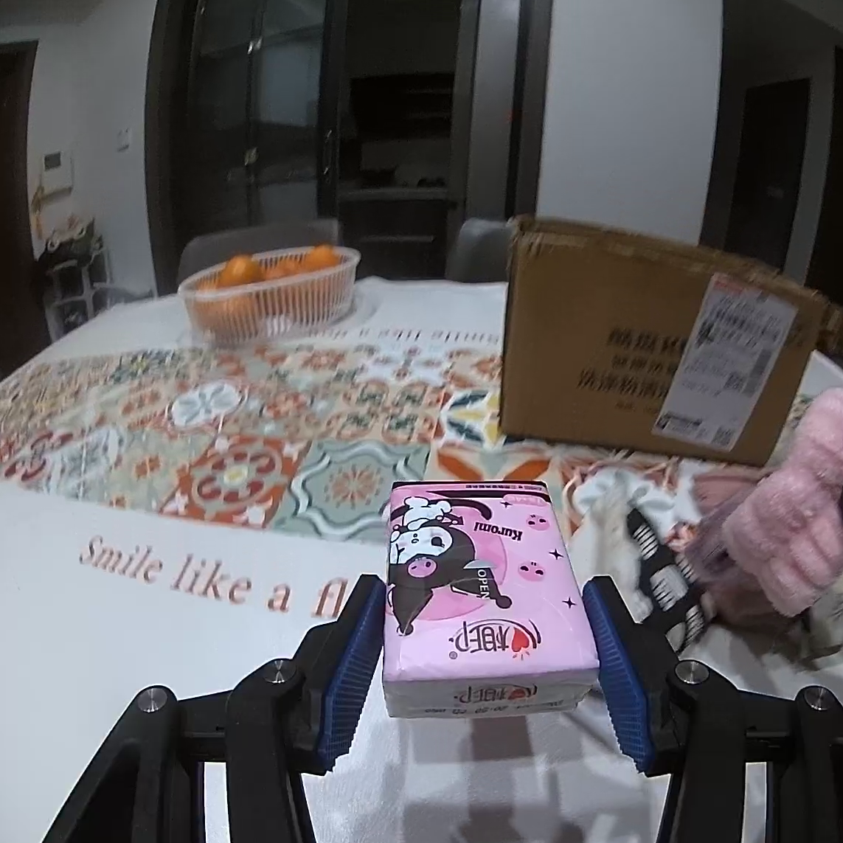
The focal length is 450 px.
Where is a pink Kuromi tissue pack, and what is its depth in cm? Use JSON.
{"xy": [487, 630], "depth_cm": 10.0}
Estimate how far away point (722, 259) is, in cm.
36.0
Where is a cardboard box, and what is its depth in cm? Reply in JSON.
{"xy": [606, 360], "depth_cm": 29.4}
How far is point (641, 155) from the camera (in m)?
1.168
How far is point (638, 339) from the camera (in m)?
0.282
